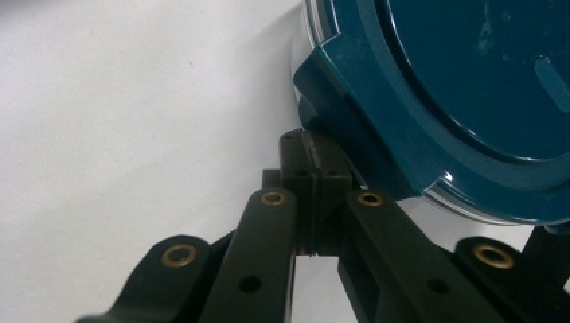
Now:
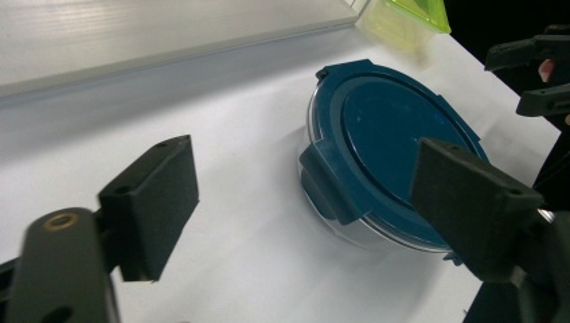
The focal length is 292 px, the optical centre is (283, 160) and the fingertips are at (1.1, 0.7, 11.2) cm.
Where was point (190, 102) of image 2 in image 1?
out of view
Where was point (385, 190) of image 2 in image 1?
[460, 133]
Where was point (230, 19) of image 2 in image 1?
out of view
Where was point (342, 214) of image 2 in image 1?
[382, 185]
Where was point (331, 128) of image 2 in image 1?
[357, 9]
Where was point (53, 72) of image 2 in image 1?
out of view
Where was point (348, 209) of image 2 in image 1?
[394, 176]
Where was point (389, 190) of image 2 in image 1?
[468, 132]
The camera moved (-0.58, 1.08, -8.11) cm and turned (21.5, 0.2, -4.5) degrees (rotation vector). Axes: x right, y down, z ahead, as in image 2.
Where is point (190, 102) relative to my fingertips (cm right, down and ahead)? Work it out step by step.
Same point in image 1: out of view, so can't triangulate
Estimated depth: about 23.4 cm
Right of the camera = (x - centre x) * depth / focal length = (190 - 283) * 23.4 / 292 = -7.5 cm
Down from the camera = (y - centre y) * depth / focal length = (102 - 160) * 23.4 / 292 = -4.6 cm
From the fingertips = (right, down, depth) - fingertips = (-7.5, -4.6, 23.4) - (1.1, 0.7, 11.2) = (-8.6, -5.3, 12.2) cm
Between the fingers? no
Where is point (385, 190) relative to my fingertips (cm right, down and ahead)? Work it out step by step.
Same point in image 1: (460, 133)
Lens distortion: small
Corrected for the turn = (460, 133) rotated by (-21.5, -0.2, 4.5) degrees = (464, 260)
Shift in x = 464 - 385 = 79 px
Pixels from centre = 464 - 283 = 181 px
Depth = (focal length * move right - pixels from centre * move ahead) / shift = (292 * (-0.58) - 181 * (-8.11)) / 79 = (-169.36 - (-1467.91)) / 79 = 1298.55 / 79 = 16.4 cm
Right of the camera = (x - centre x) * depth / focal length = (385 - 283) * 16.4 / 292 = 5.7 cm
Down from the camera = (y - centre y) * depth / focal length = (190 - 160) * 16.4 / 292 = 1.7 cm
From the fingertips = (right, down, depth) - fingertips = (5.7, 1.7, 16.4) - (1.1, 0.7, 11.2) = (4.6, 1.0, 5.2) cm
Between the fingers? no
